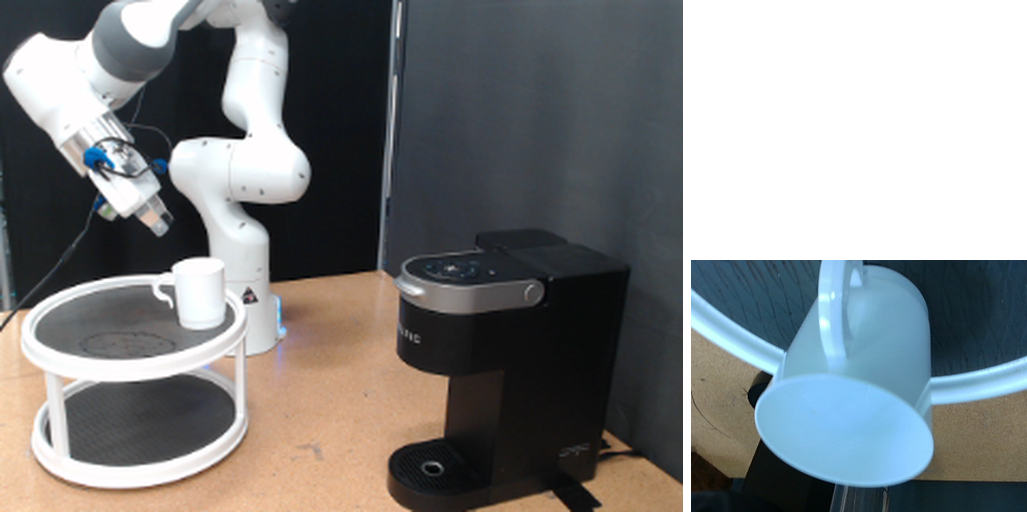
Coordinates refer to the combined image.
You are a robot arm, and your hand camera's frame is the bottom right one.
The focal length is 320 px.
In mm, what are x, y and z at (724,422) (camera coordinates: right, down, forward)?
(-286, 74, 661)

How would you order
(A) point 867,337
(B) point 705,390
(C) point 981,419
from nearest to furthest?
(A) point 867,337, (C) point 981,419, (B) point 705,390

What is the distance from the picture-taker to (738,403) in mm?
599

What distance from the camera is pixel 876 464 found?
153 millimetres

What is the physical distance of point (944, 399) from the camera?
0.681 ft

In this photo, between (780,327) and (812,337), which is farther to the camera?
(780,327)

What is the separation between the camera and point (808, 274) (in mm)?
172

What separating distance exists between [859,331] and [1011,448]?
0.54 meters

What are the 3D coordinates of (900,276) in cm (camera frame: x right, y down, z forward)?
(1.8, -5.5, 16.2)

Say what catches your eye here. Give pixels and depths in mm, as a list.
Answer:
- cup (859, 376): 106 mm

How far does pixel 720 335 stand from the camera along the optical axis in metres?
0.20

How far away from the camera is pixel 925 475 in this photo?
70.6 centimetres

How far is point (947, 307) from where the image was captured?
17.2 centimetres

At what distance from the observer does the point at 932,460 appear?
0.65 m

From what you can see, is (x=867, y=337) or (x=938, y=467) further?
(x=938, y=467)

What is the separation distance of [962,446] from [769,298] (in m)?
0.50

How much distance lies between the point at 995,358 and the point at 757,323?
0.15m

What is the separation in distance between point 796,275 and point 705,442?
684 mm
